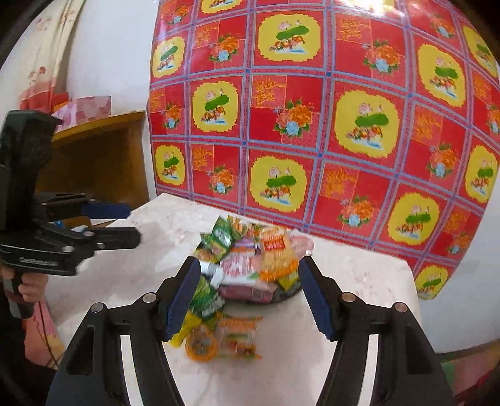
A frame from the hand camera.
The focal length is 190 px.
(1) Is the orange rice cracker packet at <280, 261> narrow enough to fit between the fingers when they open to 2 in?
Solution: Yes.
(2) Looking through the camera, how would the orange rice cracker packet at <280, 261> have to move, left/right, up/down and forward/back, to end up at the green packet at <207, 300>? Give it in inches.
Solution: Left 3.3 in, down 1.5 in and back 1.2 in.
